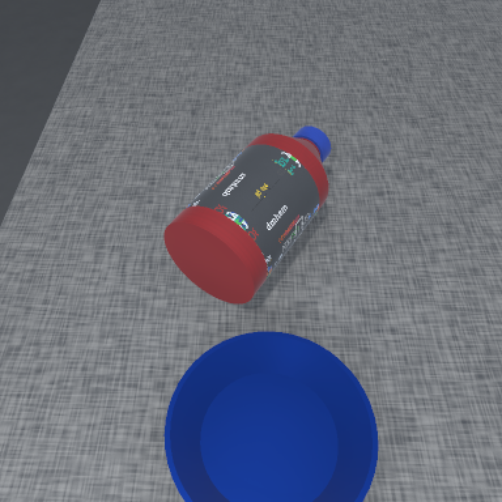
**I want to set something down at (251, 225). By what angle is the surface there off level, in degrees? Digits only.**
33

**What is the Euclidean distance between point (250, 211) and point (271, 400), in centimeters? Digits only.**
10.9

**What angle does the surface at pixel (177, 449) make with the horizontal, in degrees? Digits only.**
55

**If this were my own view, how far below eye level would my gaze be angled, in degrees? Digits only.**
52

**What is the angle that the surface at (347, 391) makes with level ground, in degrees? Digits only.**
56

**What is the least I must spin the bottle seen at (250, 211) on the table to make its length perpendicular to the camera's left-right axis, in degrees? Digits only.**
32

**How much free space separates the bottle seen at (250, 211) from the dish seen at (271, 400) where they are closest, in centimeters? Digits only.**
2.3

